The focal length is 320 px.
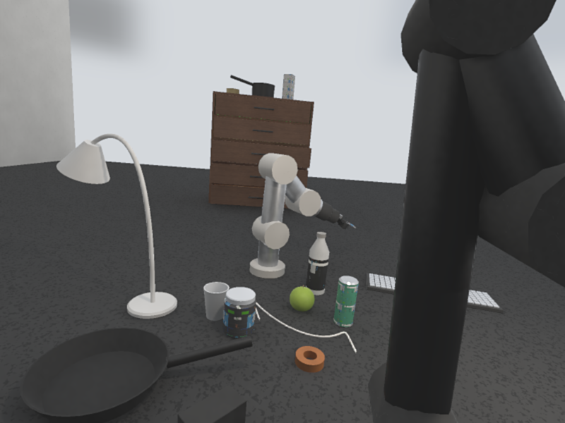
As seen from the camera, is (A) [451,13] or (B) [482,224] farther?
(B) [482,224]

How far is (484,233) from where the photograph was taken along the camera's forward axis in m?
0.349

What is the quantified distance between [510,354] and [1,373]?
45.50 inches

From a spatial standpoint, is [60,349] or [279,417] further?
[60,349]

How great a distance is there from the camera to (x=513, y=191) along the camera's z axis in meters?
0.289

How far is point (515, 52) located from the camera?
28.5 cm

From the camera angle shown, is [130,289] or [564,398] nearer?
[564,398]

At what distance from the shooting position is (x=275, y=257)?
1168 millimetres

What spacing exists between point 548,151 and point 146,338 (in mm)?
761

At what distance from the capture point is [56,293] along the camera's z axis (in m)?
0.923

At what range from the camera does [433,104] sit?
1.082 ft

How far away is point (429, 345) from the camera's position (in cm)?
36.8

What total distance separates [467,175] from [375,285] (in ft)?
2.892

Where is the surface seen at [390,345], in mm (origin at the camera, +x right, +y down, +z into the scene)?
(140, 173, 412)

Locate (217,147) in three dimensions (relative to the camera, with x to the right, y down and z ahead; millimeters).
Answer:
(-434, -429, 2133)

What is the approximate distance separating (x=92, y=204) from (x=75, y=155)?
138.3 centimetres

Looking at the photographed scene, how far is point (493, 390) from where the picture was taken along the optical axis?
68.7 cm
